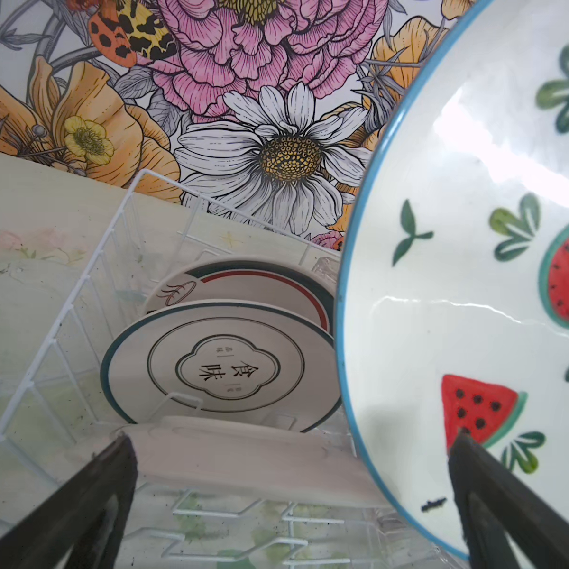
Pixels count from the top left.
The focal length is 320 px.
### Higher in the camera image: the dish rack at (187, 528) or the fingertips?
The fingertips are higher in the camera image.

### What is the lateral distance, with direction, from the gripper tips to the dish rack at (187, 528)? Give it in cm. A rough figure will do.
Should be 8 cm to the left.

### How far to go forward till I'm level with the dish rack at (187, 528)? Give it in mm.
That'd be 80 mm.

